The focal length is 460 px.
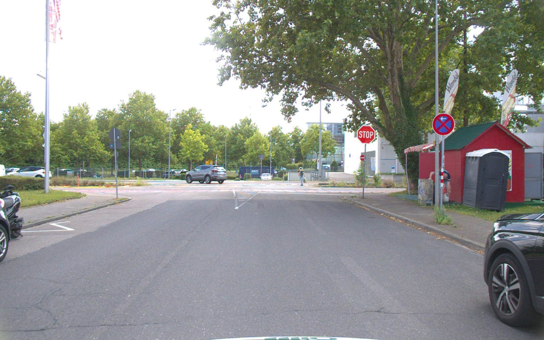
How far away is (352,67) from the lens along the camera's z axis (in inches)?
1340

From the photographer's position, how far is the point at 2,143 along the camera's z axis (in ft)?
233

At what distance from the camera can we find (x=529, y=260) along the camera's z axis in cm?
435

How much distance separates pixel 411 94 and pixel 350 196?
7.50 meters

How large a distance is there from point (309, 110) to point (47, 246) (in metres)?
22.5

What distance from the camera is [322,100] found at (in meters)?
27.6

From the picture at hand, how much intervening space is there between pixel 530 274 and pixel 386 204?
1464 cm

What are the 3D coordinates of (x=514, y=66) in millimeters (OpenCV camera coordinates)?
(12492, -5030, 23979)

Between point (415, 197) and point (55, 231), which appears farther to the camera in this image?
point (415, 197)

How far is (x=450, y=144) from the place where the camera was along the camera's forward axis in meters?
19.2

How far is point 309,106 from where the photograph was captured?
98.1ft

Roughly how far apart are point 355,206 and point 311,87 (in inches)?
356

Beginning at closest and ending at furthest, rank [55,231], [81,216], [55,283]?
[55,283] < [55,231] < [81,216]

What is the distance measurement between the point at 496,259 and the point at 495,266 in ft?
0.26

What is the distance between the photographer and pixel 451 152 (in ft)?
61.6

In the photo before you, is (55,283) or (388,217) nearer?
(55,283)

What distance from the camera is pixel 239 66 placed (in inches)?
1016

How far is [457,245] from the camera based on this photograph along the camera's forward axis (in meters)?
9.72

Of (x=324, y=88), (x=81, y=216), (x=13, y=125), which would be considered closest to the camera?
(x=81, y=216)

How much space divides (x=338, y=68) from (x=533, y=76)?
12.4m

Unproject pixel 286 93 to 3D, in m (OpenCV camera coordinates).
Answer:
(0.64, -4.48, 29.00)

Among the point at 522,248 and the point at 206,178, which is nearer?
the point at 522,248

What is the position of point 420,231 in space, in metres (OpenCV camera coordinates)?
(3.66, 1.56, 11.57)
